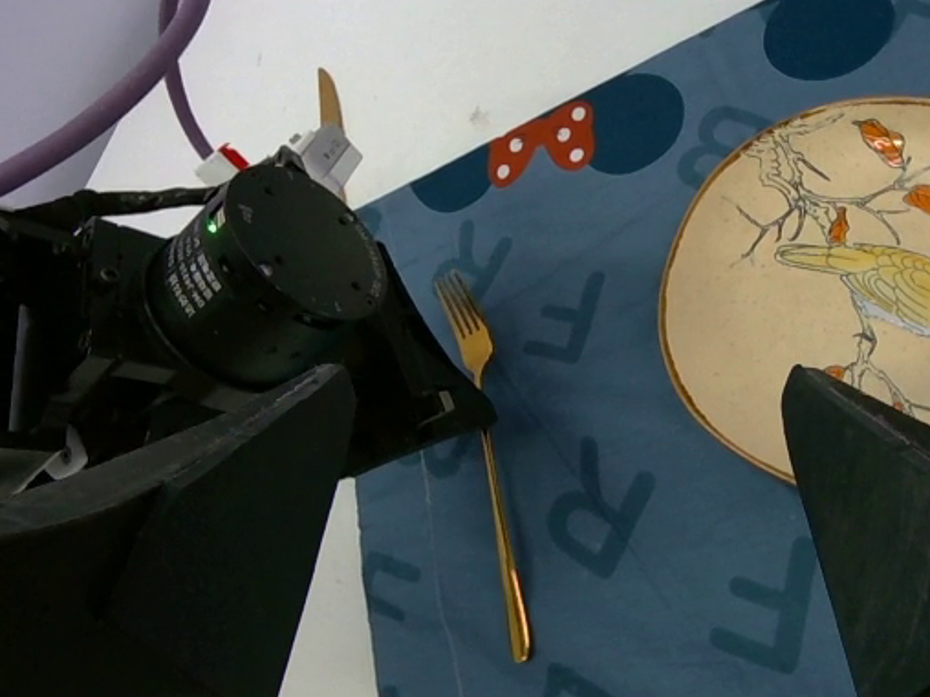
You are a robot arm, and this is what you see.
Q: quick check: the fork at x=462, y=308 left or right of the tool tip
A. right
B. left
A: B
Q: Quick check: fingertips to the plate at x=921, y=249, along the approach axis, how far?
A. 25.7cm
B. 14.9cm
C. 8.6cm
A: B
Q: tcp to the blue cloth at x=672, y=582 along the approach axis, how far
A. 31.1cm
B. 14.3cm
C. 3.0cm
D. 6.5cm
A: C
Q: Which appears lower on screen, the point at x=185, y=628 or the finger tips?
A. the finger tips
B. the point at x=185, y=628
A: B
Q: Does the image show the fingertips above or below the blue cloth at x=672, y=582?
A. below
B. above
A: B
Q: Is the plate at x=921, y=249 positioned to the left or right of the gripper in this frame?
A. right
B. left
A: A
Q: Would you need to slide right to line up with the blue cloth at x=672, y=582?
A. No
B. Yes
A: B
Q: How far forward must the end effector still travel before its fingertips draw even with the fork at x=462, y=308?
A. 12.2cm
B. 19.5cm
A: B
